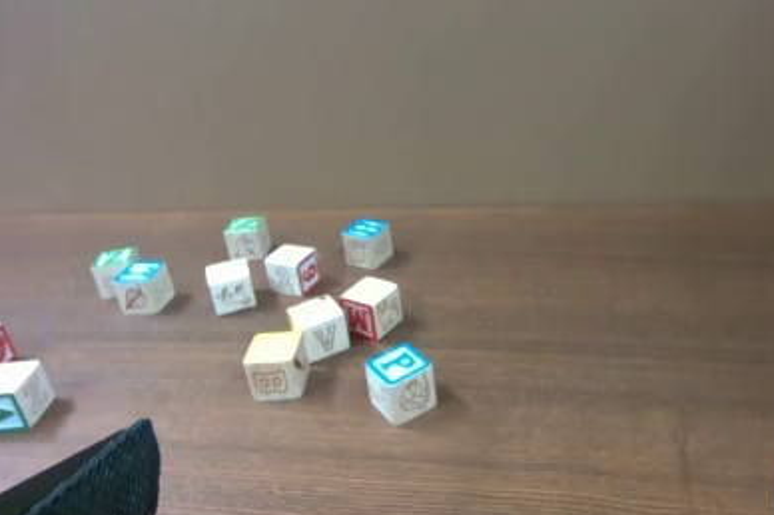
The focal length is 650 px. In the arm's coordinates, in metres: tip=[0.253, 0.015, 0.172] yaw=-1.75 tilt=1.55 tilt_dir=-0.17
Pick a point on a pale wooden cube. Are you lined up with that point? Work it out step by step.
Pale wooden cube: pixel (8, 398)
Going straight down, the gripper lands: below the picture
Gap right in the picture: about -0.284 m
Gap up in the picture: about 0.223 m
Picture right, in the arm's axes = (cos(yaw), sin(yaw)) = (cos(-1.75), sin(-1.75)) = (-0.178, -0.984)
Picture up, in the arm's axes = (-sin(yaw), cos(yaw)) = (0.984, -0.178)
Move = gap right * picture right + gap up * picture up = -0.284 * (-0.178, -0.984) + 0.223 * (0.984, -0.178) = (0.270, 0.240) m
Target = tip + move = (0.253, 0.015) + (0.270, 0.240) = (0.523, 0.255) m
Distance to move = sqrt(0.270^2 + 0.240^2) = 0.361 m
Lined up (within 0.02 m)? 0.361 >= 0.02, so no
